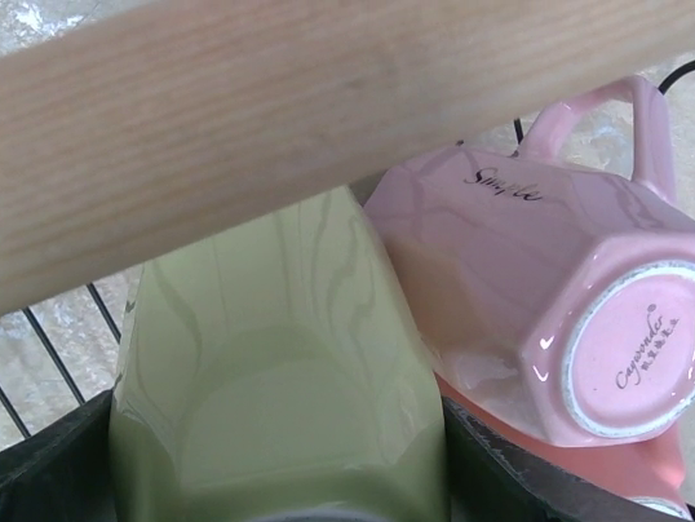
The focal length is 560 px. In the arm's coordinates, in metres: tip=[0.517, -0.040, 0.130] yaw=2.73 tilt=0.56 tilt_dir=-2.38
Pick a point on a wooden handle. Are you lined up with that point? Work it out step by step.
Wooden handle: pixel (0, 184)
Where the gripper would land: (283, 404)
Gap right in the image: about -0.036 m
Gap up in the image: about 0.066 m
Image right, in the arm's axes = (cos(yaw), sin(yaw)) = (cos(2.73), sin(2.73)) = (-0.916, 0.400)
Image up, in the arm's axes = (-sin(yaw), cos(yaw)) = (-0.400, -0.916)
Move = gap right * image right + gap up * image up = -0.036 * (-0.916, 0.400) + 0.066 * (-0.400, -0.916) = (0.007, -0.075) m
Target = tip + move = (0.517, -0.040) + (0.007, -0.075) = (0.524, -0.115) m
Length of the move = sqrt(0.007^2 + (-0.075)^2) = 0.075 m
Lined up (within 0.02 m)? 0.075 >= 0.02, so no
